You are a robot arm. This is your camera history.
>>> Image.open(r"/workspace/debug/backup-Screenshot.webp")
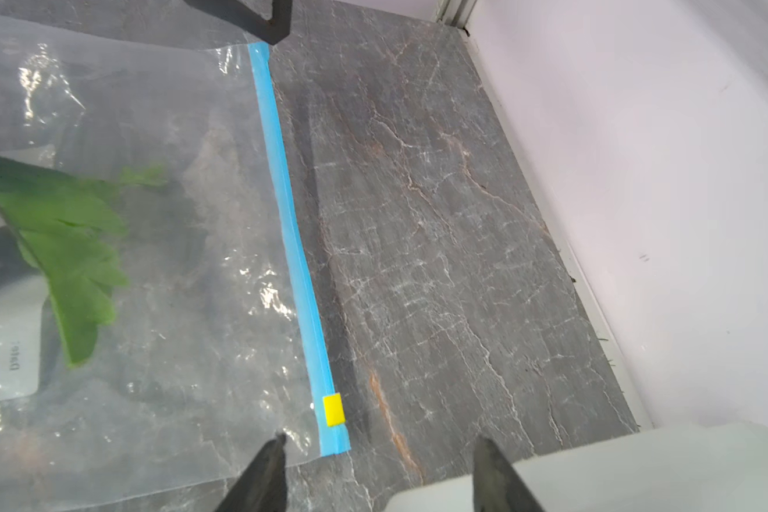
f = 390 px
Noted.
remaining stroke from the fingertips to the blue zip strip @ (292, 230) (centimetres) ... 18.4
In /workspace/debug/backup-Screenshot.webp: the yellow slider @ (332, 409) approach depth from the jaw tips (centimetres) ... 9.0
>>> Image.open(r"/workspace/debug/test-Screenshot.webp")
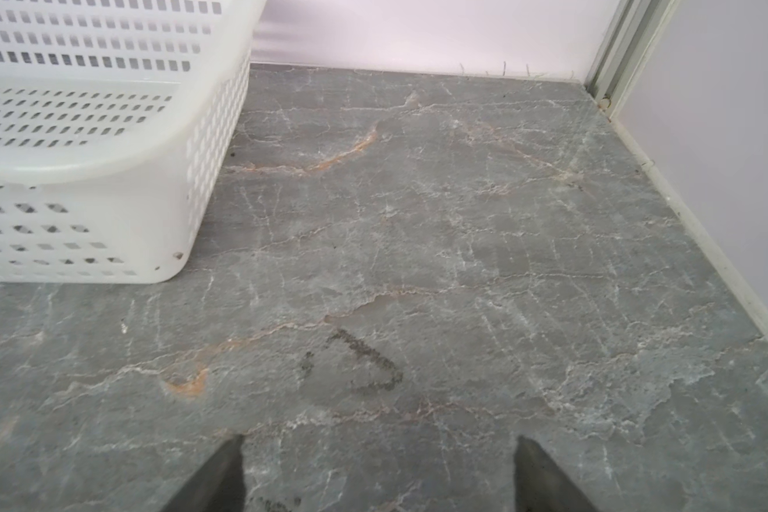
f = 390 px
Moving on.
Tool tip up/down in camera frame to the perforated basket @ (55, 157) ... up
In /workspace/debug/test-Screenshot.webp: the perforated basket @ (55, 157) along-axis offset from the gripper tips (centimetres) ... 5.5
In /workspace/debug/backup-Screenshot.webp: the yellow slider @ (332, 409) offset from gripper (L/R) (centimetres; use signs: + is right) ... -2.3
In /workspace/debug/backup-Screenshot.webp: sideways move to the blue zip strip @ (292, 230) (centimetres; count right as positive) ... -5.7
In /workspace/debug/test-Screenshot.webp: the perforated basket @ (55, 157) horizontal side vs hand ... left
